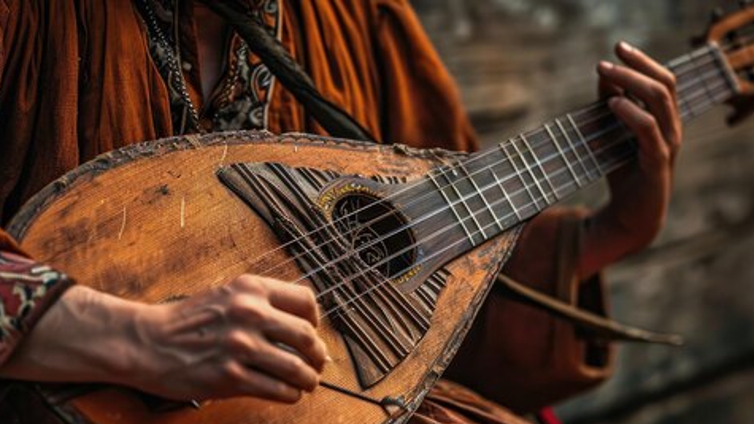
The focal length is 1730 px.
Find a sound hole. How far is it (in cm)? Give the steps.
Location: (375, 232)
Edges: (342, 197), (410, 267)
Apparent span = √((410 − 342)² + (267 − 197)²) = 98 px
Actual span ≈ 7.5 cm
Distance = focal length × actual span ÷ apparent span = 1730 × 7.5 ÷ 98 = 132.4 cm
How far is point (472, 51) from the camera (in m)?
1.949
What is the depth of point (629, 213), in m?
1.578
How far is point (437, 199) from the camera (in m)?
1.376
